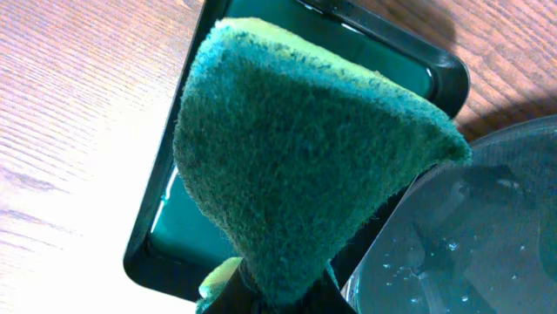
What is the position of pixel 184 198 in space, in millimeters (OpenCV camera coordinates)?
(-89, 38, 260)

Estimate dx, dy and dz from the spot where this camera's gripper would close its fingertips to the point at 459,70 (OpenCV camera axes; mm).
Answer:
(124, -94, 98)

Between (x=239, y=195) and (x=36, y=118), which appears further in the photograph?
(x=36, y=118)

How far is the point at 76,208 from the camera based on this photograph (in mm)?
263

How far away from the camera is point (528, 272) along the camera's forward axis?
0.298m

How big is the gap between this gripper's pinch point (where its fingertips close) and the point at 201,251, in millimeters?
209

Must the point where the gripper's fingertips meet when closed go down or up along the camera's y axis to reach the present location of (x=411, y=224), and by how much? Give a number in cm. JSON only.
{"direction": "down", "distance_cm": 3.1}

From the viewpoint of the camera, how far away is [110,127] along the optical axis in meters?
0.238

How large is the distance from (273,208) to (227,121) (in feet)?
0.073

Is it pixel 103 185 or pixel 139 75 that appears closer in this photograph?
pixel 139 75

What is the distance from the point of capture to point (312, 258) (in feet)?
0.215

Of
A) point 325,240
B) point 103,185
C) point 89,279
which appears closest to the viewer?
point 325,240

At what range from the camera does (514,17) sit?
220 millimetres

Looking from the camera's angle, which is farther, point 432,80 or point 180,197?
point 180,197

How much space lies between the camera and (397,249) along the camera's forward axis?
284 mm

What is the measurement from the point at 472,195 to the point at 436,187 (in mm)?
38

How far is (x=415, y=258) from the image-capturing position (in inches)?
11.36

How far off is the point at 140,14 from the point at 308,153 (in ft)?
0.705

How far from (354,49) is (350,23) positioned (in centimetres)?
1.9

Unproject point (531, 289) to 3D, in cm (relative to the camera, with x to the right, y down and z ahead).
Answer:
(27.3, 14.3, 30.4)

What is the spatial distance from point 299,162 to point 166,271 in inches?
10.03

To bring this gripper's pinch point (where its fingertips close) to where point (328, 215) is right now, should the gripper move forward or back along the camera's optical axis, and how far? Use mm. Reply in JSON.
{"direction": "back", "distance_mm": 31}

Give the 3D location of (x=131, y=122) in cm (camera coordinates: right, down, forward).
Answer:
(-12.6, -2.9, 23.8)

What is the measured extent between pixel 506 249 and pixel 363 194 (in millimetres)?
321

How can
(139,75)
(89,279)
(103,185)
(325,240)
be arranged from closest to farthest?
(325,240) → (139,75) → (103,185) → (89,279)

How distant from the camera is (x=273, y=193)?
64 millimetres

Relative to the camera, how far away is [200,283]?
0.889 feet
